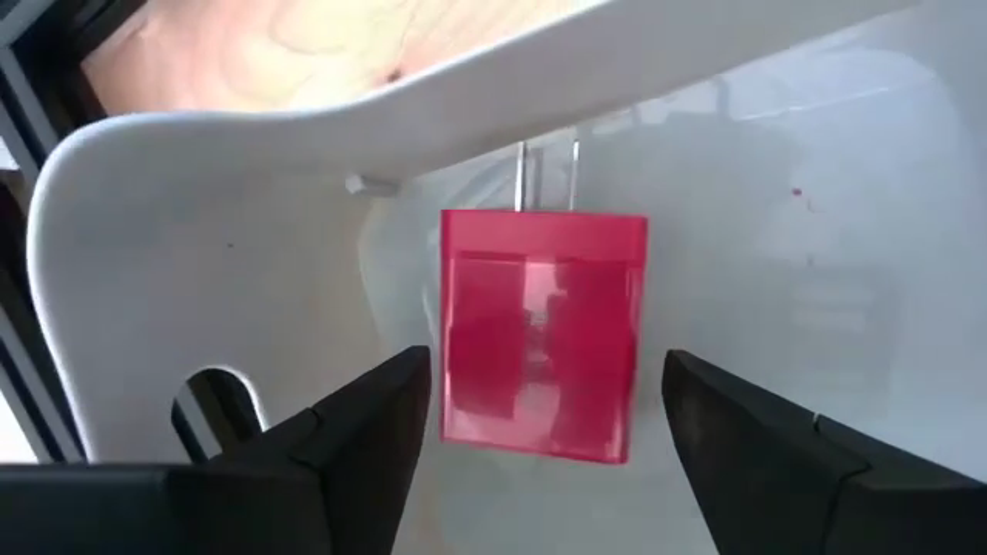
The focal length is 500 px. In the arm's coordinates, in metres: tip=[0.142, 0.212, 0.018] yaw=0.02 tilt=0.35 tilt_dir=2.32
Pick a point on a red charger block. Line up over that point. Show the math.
Red charger block: at (540, 330)
Going straight down, the gripper lands at: (544, 369)
Error right in the image: about -0.001 m
Error up in the image: about 0.009 m
Image right, in the arm's axes = (cos(yaw), sin(yaw)) = (cos(0.02), sin(0.02)) = (1.000, 0.020)
Image up, in the arm's axes = (-sin(yaw), cos(yaw)) = (-0.020, 1.000)
Move = error right * image right + error up * image up = -0.001 * (1.000, 0.020) + 0.009 * (-0.020, 1.000) = (-0.001, 0.009) m
New position = tip + move = (0.142, 0.212) + (-0.001, 0.009) = (0.141, 0.221) m
Distance to move = sqrt((-0.001)^2 + 0.009^2) = 0.009 m
Already lined up (within 0.02 m)? 0.009 < 0.02, so yes
